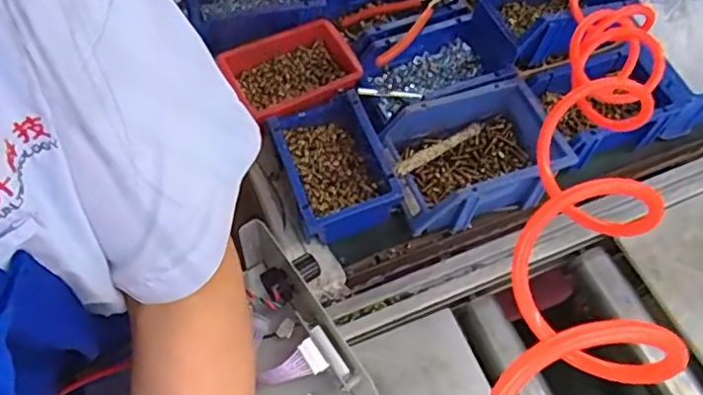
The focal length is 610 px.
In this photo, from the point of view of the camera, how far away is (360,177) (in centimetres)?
66.0

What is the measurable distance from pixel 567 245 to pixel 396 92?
0.27 meters

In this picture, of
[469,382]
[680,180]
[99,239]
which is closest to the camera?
[99,239]

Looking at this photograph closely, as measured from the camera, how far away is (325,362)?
1.316 feet

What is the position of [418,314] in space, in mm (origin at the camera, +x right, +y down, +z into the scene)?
(71, 124, 649)

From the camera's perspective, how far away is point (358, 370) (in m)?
0.40

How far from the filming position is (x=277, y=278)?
450 mm

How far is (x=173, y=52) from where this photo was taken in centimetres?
29.9

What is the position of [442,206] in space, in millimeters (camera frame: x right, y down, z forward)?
(91, 9, 612)

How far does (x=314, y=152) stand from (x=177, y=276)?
37.7 centimetres

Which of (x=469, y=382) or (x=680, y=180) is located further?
(x=680, y=180)

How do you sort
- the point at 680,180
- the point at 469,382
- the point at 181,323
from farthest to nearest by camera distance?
1. the point at 680,180
2. the point at 469,382
3. the point at 181,323

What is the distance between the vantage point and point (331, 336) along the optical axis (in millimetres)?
411

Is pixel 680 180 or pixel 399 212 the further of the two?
pixel 680 180

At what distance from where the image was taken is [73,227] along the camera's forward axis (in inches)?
10.51

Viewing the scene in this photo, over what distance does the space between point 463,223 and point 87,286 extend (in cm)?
45.1

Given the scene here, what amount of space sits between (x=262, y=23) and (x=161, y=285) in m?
0.53

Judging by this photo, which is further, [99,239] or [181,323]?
[181,323]

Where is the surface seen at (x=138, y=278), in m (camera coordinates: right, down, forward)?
(-0.106, 0.041, 0.306)

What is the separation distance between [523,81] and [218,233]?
0.47 meters

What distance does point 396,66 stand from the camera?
2.443 feet

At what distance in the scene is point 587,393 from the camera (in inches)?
53.75

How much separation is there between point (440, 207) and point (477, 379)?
0.18 meters
